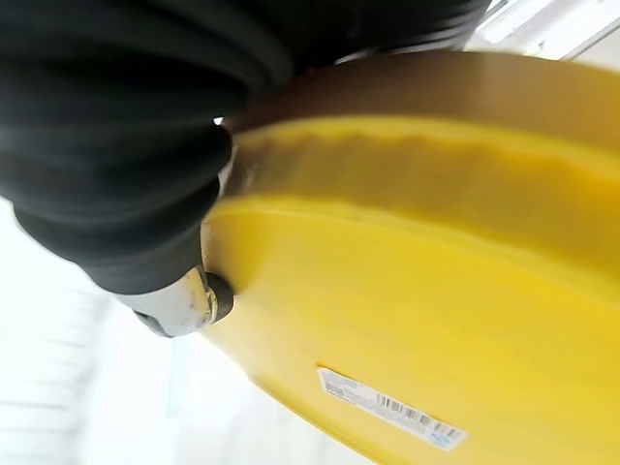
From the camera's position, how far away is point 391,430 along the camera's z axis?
0.159m

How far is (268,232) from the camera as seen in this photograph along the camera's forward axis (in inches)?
3.59

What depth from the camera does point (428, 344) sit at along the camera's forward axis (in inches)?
3.87

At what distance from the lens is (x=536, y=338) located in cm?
7.7

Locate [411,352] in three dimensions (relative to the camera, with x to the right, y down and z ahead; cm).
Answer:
(3.9, 3.6, 10.5)

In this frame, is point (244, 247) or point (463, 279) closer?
point (463, 279)

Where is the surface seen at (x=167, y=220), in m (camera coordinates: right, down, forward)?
(-0.026, -0.005, 0.060)

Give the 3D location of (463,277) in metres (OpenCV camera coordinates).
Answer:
(0.040, 0.007, 0.074)

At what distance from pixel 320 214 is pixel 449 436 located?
13.7 centimetres

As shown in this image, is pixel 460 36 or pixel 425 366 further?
pixel 425 366

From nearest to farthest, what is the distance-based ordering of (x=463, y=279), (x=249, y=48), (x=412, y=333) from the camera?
(x=249, y=48), (x=463, y=279), (x=412, y=333)

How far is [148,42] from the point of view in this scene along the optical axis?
4.1 centimetres

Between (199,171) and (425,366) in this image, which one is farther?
(425,366)

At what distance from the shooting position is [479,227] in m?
0.052

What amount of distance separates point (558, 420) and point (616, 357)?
0.158 feet

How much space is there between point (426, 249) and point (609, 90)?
0.136ft

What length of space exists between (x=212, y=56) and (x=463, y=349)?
99mm

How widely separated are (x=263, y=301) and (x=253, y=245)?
0.034 metres

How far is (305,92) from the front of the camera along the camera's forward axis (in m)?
0.073

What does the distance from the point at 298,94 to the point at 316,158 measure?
0.75 inches

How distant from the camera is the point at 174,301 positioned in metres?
0.089

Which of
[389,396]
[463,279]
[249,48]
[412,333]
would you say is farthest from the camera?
[389,396]

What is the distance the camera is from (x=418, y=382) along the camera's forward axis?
11.8 cm
